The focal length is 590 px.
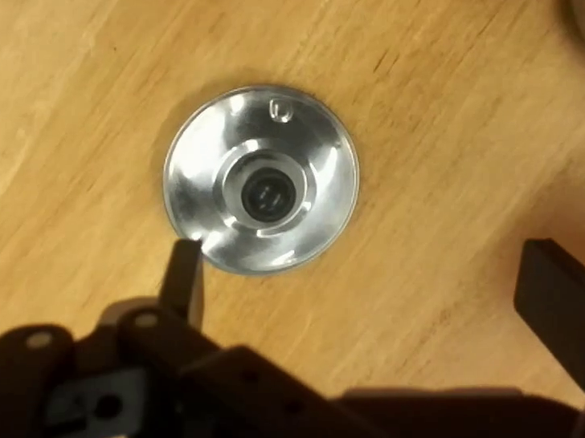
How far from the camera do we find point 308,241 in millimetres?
295

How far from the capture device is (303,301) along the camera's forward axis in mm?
318

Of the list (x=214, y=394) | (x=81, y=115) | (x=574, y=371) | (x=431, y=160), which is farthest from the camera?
(x=431, y=160)

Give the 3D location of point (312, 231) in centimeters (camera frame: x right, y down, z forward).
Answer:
(1.0, 0.6, 29.2)

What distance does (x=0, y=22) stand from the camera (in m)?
0.245

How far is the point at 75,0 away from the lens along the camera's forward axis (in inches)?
9.76

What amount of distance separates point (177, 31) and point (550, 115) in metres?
0.191

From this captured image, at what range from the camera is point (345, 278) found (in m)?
0.318

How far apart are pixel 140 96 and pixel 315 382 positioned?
18.4 cm

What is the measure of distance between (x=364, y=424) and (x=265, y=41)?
0.220 meters

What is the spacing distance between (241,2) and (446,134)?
0.396ft

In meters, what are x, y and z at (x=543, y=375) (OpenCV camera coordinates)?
(0.149, 0.093, 0.365)

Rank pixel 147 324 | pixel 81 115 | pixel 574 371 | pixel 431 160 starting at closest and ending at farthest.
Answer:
pixel 147 324 → pixel 574 371 → pixel 81 115 → pixel 431 160

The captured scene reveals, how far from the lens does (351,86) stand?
283 mm

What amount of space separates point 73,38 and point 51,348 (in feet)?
0.627

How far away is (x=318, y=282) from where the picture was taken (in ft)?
1.037

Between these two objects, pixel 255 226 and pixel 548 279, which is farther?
pixel 255 226

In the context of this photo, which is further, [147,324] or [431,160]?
[431,160]

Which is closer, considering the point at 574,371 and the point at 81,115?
the point at 574,371

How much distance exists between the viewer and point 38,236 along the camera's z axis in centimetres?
28.0

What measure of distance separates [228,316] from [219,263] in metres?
0.037

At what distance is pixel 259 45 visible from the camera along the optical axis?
269 millimetres

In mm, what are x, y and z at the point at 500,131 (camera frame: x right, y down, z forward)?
(106, -45, 306)
